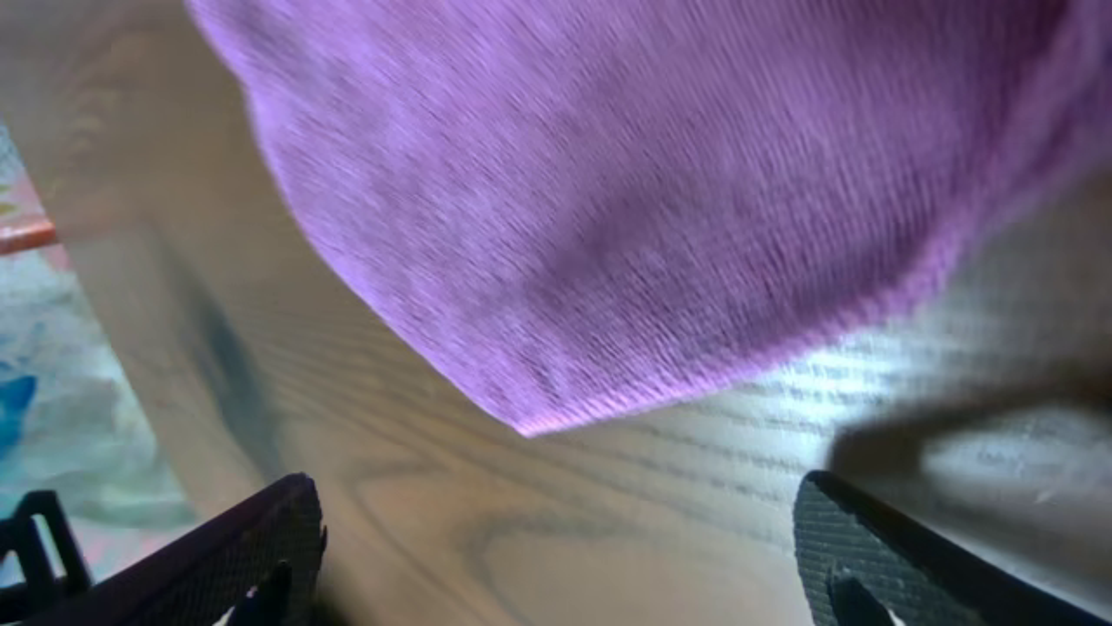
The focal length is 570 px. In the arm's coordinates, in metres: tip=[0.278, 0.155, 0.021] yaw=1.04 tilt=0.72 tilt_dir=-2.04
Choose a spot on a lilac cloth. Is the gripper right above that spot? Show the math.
Lilac cloth: at (622, 190)
Spot straight below the gripper: (657, 422)
Error right in the image ~ -0.008 m
Error up in the image ~ 0.049 m
Image right, in the arm's axes = (cos(yaw), sin(yaw)) = (cos(1.04), sin(1.04)) = (0.506, 0.862)
Image up, in the arm's axes = (-sin(yaw), cos(yaw)) = (-0.862, 0.506)
Move = error right * image right + error up * image up = -0.008 * (0.506, 0.862) + 0.049 * (-0.862, 0.506) = (-0.046, 0.018) m
Goal = tip + move = (0.278, 0.155) + (-0.046, 0.018) = (0.232, 0.173) m
Distance to move = sqrt((-0.046)**2 + 0.018**2) = 0.049 m
Lined up (within 0.02 m)? 0.049 >= 0.02, so no
